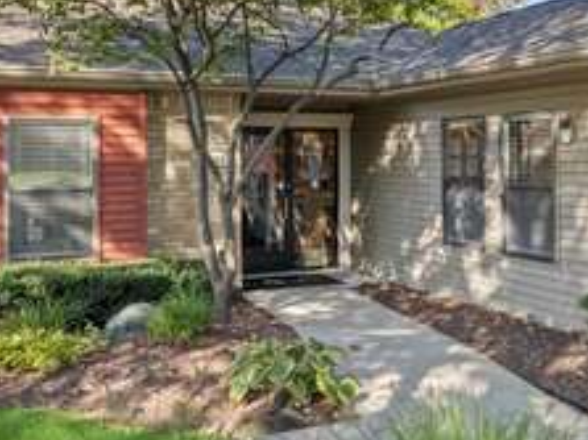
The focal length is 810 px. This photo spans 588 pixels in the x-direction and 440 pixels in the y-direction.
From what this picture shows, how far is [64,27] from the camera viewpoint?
7584mm

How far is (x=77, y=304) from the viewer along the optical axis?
26.2 ft

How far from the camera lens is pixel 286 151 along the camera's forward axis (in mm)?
11682

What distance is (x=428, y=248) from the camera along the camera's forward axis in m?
10.0

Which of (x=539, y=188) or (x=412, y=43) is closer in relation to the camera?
(x=539, y=188)

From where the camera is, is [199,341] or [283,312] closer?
[199,341]

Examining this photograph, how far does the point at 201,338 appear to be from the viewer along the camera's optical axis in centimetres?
747

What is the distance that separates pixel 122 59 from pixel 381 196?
14.6ft

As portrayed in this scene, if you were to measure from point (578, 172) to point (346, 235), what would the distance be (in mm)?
4804

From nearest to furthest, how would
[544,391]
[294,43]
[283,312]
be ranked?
1. [544,391]
2. [283,312]
3. [294,43]

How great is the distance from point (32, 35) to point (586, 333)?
741cm

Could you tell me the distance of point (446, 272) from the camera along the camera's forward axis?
9.66 meters

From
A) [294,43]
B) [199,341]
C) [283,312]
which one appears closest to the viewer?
[199,341]

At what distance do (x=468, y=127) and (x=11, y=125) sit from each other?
17.1ft

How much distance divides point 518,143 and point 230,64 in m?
3.70

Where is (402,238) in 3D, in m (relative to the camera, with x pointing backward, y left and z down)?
(-10.62, -1.46, 0.22)

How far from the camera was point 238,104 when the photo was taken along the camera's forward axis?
403 inches

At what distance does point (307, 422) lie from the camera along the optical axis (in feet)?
18.4

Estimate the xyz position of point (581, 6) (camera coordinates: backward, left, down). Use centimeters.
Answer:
(-901, -338, -251)

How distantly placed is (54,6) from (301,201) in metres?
5.32

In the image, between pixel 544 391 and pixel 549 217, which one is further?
pixel 549 217

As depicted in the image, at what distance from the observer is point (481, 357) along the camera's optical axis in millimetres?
7074

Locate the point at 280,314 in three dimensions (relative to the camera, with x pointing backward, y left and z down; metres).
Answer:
(-8.90, 0.11, 1.00)
